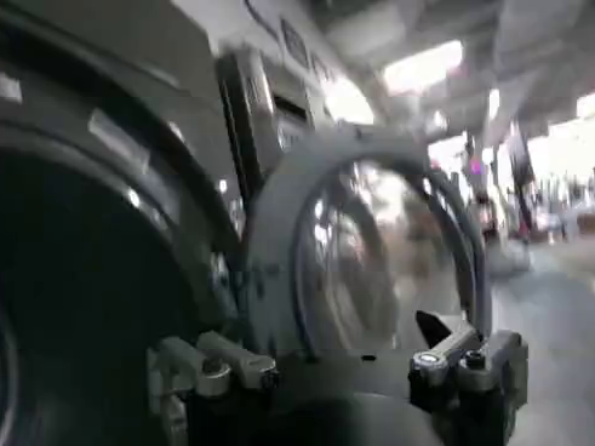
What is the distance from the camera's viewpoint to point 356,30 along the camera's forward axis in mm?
5403

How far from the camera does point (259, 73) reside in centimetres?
75.7

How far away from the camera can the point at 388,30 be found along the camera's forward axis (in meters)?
5.55

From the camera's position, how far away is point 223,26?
261.9 cm

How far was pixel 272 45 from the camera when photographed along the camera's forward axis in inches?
134.43

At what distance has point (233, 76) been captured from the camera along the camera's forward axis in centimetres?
73.3

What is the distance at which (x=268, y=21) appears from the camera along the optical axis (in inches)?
136.26

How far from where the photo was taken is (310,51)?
4.60 meters
